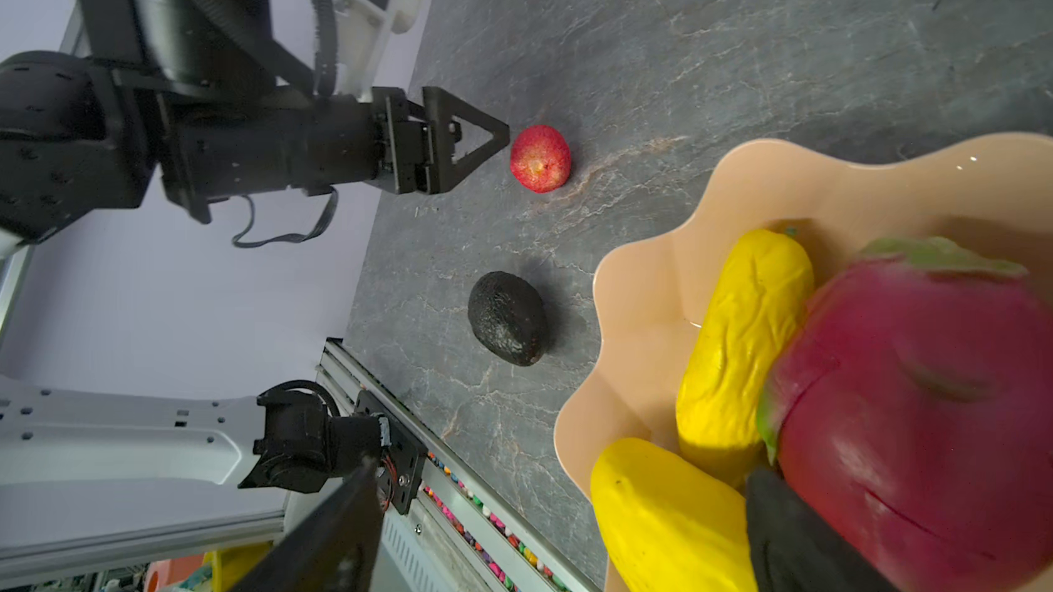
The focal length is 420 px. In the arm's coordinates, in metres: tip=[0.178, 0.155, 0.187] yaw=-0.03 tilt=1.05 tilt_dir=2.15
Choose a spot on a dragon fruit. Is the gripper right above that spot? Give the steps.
Dragon fruit: at (924, 425)
Going straight down, the gripper lands at: (805, 441)
Offset right in the image ~ 0.060 m
Offset up in the image ~ 0.012 m
Image right, in the arm's axes = (cos(yaw), sin(yaw)) = (cos(-0.03), sin(-0.03)) = (1.000, -0.030)
Image up, in the arm's axes = (-sin(yaw), cos(yaw)) = (0.030, 1.000)
Move = offset right * image right + offset up * image up = 0.060 * (1.000, -0.030) + 0.012 * (0.030, 1.000) = (0.060, 0.010) m
Target = tip + move = (0.178, 0.155) + (0.060, 0.010) = (0.238, 0.165) m
Length of the move = sqrt(0.060**2 + 0.010**2) = 0.061 m
Lined up (within 0.02 m)? 0.061 >= 0.02, so no
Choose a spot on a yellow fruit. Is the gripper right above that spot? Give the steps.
Yellow fruit: at (765, 285)
Going straight down, the gripper lands at: (805, 441)
Offset right in the image ~ 0.013 m (measured in the arm's xy plane; from this camera angle, the point appears left of the landing spot)
Offset up in the image ~ 0.064 m
Image right, in the arm's axes = (cos(yaw), sin(yaw)) = (cos(-0.03), sin(-0.03)) = (1.000, -0.030)
Image up, in the arm's axes = (-sin(yaw), cos(yaw)) = (0.030, 1.000)
Move = offset right * image right + offset up * image up = 0.013 * (1.000, -0.030) + 0.064 * (0.030, 1.000) = (0.015, 0.064) m
Target = tip + move = (0.178, 0.155) + (0.015, 0.064) = (0.193, 0.219) m
Length of the move = sqrt(0.015**2 + 0.064**2) = 0.066 m
Lined up (within 0.02 m)? 0.066 >= 0.02, so no
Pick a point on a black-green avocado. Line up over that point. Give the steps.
Black-green avocado: at (507, 316)
Going straight down, the gripper lands at: (805, 441)
Offset right in the image ~ -0.189 m
Offset up in the image ~ 0.080 m
Image right, in the arm's axes = (cos(yaw), sin(yaw)) = (cos(-0.03), sin(-0.03)) = (1.000, -0.030)
Image up, in the arm's axes = (-sin(yaw), cos(yaw)) = (0.030, 1.000)
Move = offset right * image right + offset up * image up = -0.189 * (1.000, -0.030) + 0.080 * (0.030, 1.000) = (-0.187, 0.086) m
Target = tip + move = (0.178, 0.155) + (-0.187, 0.086) = (-0.009, 0.241) m
Length of the move = sqrt((-0.187)**2 + 0.086**2) = 0.206 m
Lined up already (within 0.02 m)? 0.206 >= 0.02, so no
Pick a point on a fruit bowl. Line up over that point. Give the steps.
Fruit bowl: at (1012, 193)
Going straight down, the gripper lands at: (805, 441)
Offset right in the image ~ 0.095 m
Offset up in the image ~ 0.080 m
Image right, in the arm's axes = (cos(yaw), sin(yaw)) = (cos(-0.03), sin(-0.03)) = (1.000, -0.030)
Image up, in the arm's axes = (-sin(yaw), cos(yaw)) = (0.030, 1.000)
Move = offset right * image right + offset up * image up = 0.095 * (1.000, -0.030) + 0.080 * (0.030, 1.000) = (0.097, 0.077) m
Target = tip + move = (0.178, 0.155) + (0.097, 0.077) = (0.275, 0.232) m
Length of the move = sqrt(0.097**2 + 0.077**2) = 0.124 m
Lined up already (within 0.02 m)? 0.124 >= 0.02, so no
